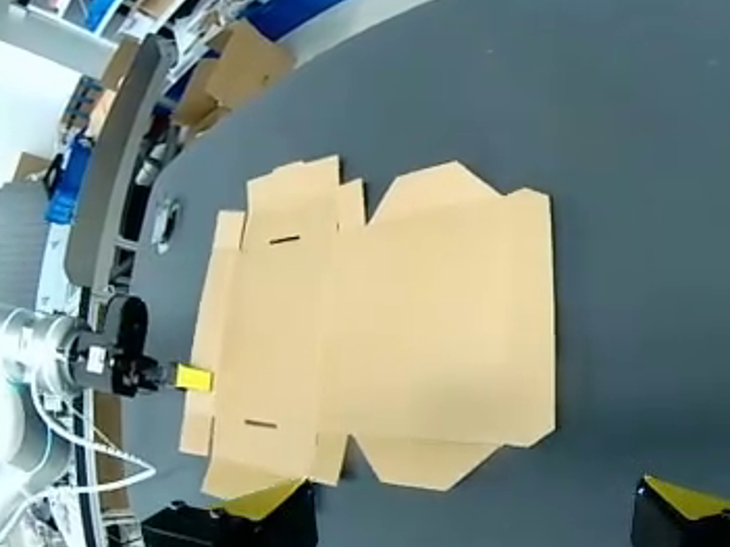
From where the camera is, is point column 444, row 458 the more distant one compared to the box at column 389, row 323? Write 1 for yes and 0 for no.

0

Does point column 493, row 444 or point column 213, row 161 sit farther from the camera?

point column 213, row 161

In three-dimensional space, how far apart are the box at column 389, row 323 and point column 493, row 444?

13.4 cm

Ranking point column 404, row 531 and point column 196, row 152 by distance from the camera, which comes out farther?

point column 196, row 152

